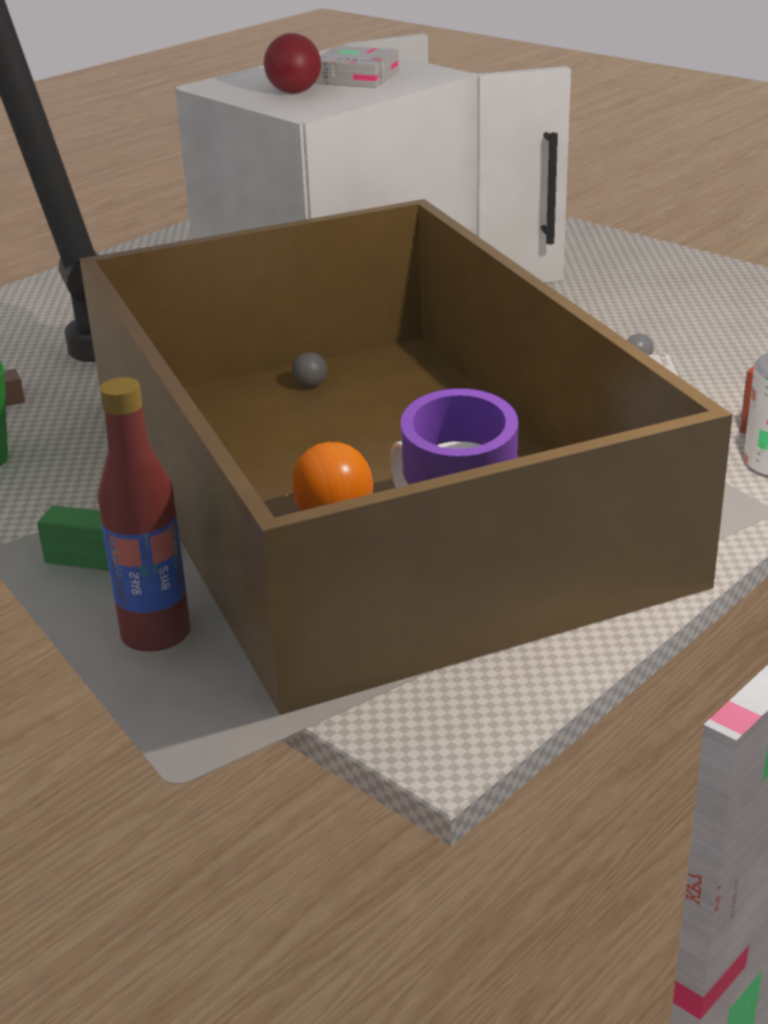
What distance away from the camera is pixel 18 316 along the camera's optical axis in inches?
69.83

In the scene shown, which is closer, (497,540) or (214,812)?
(497,540)

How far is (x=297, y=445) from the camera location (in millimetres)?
1447

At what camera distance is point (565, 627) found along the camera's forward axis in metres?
1.16

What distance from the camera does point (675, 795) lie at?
6.966 feet

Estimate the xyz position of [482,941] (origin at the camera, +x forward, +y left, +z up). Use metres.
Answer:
(1.894, -0.134, -0.586)

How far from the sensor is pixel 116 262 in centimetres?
147.0

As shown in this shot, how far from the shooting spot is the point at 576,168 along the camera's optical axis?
186.73 inches

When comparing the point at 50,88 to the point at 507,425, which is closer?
the point at 507,425

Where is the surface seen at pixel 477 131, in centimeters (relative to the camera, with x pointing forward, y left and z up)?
(169.3, -11.4, 46.4)

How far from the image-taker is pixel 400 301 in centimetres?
163.0

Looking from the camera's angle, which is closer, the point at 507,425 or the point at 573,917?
the point at 507,425

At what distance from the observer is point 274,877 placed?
2006 mm

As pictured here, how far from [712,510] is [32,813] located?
4.443 ft

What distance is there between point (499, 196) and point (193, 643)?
820mm

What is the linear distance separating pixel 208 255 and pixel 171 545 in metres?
0.49

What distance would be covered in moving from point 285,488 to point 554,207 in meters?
0.58
